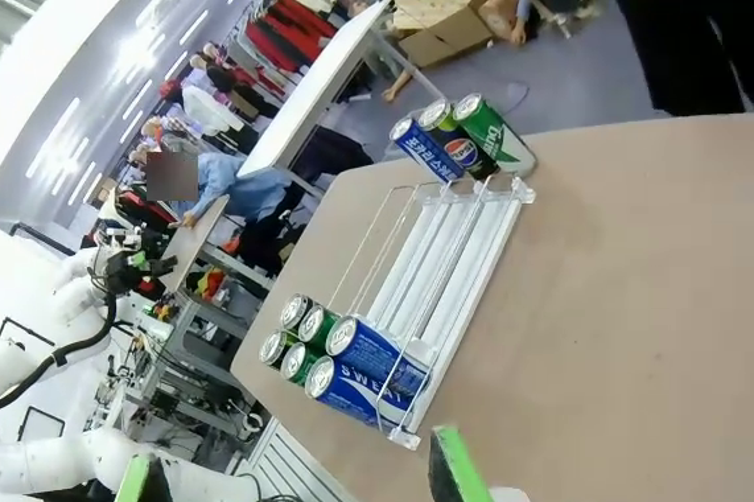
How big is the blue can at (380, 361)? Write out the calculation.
Real size ~ 13.4 cm
Endpoints: (331, 328), (420, 387)
Apparent size = sqrt((420 - 331)**2 + (387 - 328)**2) = 107 px
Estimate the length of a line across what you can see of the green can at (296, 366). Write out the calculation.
Real size ~ 5.0 cm
Endpoints: (288, 381), (307, 346)
Apparent size = sqrt((307 - 288)**2 + (381 - 346)**2) = 40 px
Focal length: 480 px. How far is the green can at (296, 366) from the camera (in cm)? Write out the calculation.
Distance from the camera = focal length * real size / apparent size = 480 * 5.0 / 40 = 60.0 cm
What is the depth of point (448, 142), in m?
0.66
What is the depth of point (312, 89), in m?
2.29
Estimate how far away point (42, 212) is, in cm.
473.5
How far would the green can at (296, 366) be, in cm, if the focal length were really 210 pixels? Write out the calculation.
Distance from the camera = focal length * real size / apparent size = 210 * 5.0 / 40 = 26.2 cm
